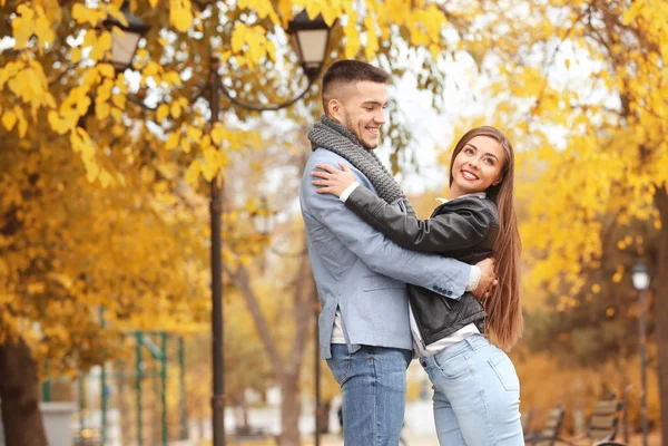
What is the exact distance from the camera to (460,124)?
53.1ft

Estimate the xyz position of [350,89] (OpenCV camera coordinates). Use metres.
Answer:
(0.06, -0.47, 3.93)

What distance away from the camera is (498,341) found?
12.8ft

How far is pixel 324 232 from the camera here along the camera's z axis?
3.86 m

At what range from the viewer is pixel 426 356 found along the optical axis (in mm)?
3848

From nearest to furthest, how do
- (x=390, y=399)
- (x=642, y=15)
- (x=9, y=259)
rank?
1. (x=390, y=399)
2. (x=642, y=15)
3. (x=9, y=259)

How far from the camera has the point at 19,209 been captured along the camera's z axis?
1231 centimetres

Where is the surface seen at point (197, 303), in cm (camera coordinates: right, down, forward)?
(-196, 116, 1587)

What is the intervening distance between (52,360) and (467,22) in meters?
8.94

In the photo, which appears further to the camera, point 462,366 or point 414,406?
point 414,406

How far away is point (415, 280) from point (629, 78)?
22.4 ft

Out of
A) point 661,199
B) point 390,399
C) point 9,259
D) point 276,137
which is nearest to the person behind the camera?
point 390,399

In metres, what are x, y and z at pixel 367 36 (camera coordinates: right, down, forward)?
(0.19, -1.05, 6.22)

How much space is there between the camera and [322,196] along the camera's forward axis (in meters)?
3.80

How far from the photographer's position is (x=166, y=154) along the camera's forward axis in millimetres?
11594

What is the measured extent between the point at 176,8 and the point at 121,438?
35.6 m

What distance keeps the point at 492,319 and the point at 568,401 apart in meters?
27.6

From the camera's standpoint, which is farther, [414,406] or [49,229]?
[414,406]

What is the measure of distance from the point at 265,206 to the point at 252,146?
13.0 feet

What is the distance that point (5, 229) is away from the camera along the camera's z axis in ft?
41.7

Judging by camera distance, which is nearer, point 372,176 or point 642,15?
point 372,176

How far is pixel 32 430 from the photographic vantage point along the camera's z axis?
47.1 feet

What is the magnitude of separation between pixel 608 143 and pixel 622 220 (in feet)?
12.3
